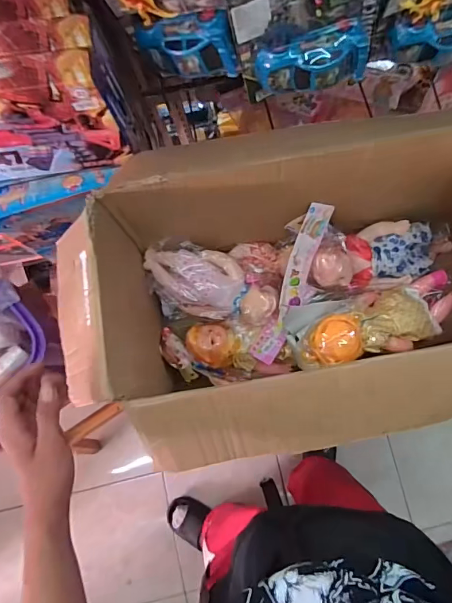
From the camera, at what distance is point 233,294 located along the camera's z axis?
763 mm

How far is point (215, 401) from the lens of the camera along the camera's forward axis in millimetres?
520

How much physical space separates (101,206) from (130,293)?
0.127 meters

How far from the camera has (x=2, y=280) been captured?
2.334ft

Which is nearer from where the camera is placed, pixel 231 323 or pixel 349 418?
pixel 349 418

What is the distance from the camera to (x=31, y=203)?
772 millimetres

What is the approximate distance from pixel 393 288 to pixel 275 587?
0.592 m

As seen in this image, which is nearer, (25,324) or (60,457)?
(60,457)

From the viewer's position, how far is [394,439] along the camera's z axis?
137.2cm

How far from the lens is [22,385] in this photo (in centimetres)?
48.4

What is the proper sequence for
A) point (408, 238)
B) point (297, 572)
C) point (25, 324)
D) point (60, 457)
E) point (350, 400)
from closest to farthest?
point (297, 572) < point (60, 457) < point (350, 400) < point (25, 324) < point (408, 238)

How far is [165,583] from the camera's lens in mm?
1337

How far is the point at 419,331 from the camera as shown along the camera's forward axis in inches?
29.40

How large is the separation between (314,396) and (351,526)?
171mm

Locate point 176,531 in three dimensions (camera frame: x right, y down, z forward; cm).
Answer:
(-15.0, 74.3, 135.2)

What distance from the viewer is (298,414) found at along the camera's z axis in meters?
0.535

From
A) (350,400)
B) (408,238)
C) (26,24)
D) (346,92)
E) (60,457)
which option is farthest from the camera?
(346,92)

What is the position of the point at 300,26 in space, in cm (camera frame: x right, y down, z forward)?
(10.4, -36.6, 56.5)

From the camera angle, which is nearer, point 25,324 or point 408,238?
point 25,324

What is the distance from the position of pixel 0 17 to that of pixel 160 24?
20.0 cm

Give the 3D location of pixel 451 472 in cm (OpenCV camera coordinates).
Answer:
(77.9, 59.0, 134.6)

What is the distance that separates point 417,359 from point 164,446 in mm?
343

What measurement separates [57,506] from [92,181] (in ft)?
1.756
